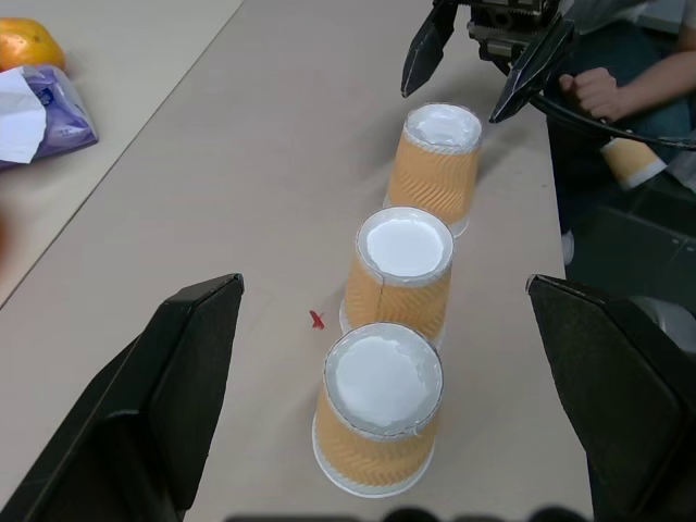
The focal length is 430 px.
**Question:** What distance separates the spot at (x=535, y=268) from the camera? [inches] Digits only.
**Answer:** 12.3

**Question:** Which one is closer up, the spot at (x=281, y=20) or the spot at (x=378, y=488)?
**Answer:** spot at (x=378, y=488)

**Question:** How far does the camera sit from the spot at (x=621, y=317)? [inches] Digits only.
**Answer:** 2.9

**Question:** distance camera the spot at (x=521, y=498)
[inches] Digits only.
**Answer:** 8.6

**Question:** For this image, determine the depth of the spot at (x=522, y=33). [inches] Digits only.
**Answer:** 11.8

